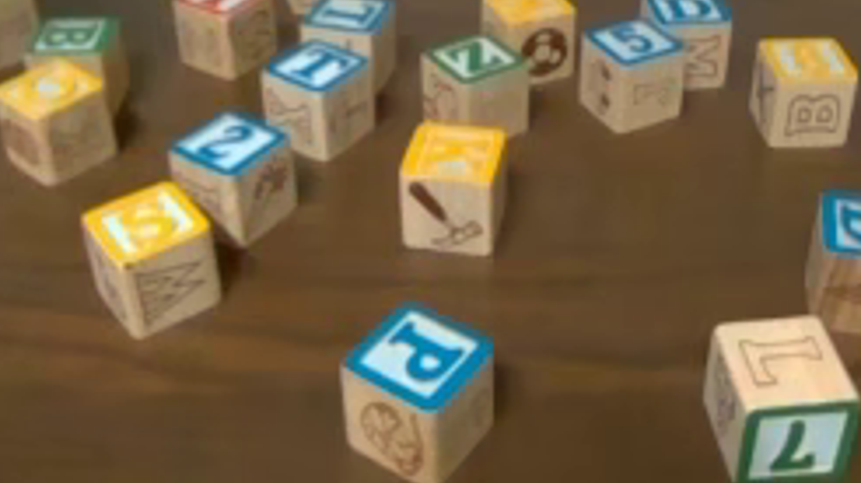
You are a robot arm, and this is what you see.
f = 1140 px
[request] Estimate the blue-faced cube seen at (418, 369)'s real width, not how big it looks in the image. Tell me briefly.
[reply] Something like 4.2 centimetres.
